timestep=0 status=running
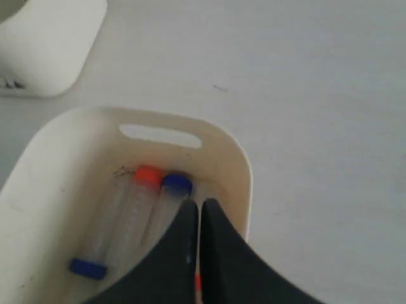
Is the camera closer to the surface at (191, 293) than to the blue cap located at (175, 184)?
yes
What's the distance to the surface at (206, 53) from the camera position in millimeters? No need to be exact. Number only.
472
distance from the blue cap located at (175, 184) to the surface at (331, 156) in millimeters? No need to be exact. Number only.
185
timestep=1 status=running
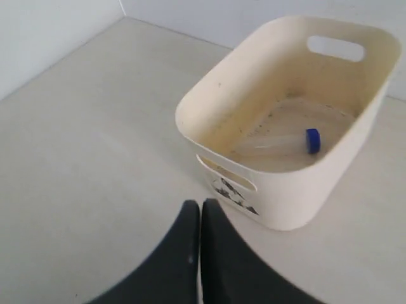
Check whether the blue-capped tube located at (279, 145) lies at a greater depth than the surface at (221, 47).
no
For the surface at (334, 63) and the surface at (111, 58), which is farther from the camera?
surface at (111, 58)
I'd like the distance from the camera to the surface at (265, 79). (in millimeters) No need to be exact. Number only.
473
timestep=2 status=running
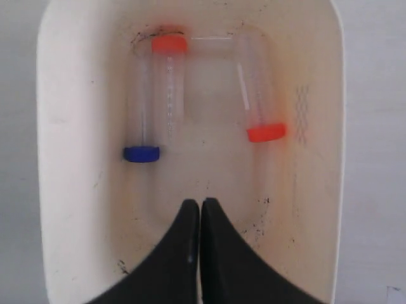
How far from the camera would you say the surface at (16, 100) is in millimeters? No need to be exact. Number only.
350
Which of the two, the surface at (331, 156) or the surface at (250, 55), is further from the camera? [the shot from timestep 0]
surface at (250, 55)
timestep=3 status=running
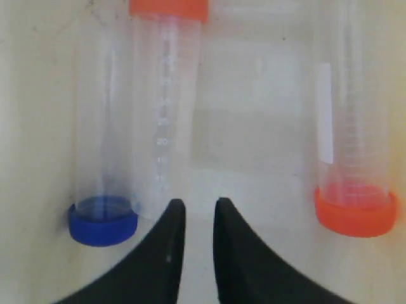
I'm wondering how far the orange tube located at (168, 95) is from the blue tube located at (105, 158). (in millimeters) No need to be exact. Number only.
51
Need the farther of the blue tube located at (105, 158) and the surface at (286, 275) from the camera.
blue tube located at (105, 158)
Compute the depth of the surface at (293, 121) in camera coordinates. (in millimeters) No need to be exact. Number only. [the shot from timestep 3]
160
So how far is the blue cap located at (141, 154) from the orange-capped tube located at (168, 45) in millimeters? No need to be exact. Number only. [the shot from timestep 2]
111
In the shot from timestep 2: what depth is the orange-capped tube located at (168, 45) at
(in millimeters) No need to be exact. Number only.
308
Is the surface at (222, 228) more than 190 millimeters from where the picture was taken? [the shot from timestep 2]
no
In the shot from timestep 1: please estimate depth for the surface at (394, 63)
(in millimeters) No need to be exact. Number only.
331
